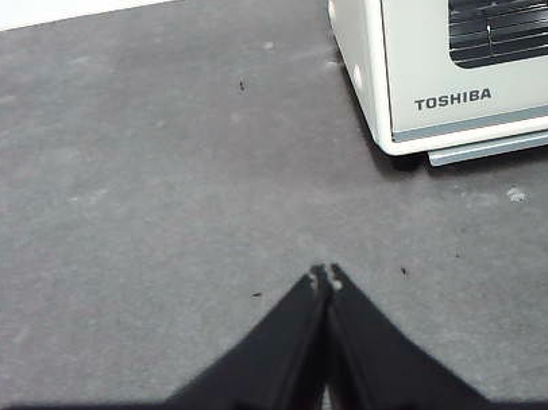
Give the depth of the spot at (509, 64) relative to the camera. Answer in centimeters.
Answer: 30.4 cm
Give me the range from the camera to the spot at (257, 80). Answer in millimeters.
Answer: 500 mm
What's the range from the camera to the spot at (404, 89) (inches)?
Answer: 12.2 in
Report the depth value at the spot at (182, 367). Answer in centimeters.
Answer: 27.6 cm
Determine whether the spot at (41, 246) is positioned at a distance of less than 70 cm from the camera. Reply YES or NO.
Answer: YES
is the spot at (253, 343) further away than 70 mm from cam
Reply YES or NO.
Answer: YES
